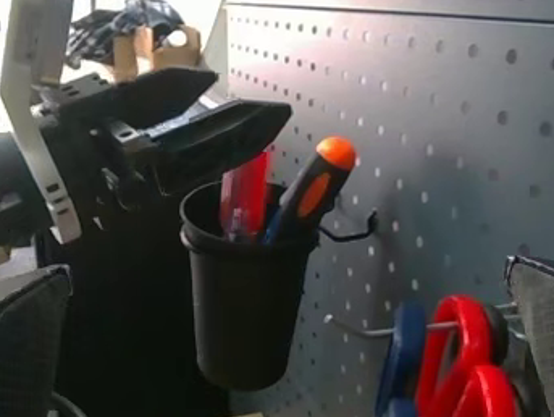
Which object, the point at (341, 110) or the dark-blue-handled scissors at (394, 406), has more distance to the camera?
The point at (341, 110)
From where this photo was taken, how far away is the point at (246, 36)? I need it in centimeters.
60.0 centimeters
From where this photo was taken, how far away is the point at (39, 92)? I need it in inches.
10.1 inches
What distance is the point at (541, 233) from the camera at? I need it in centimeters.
25.0 centimeters
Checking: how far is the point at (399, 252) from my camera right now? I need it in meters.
0.353 meters
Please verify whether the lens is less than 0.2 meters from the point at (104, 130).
No
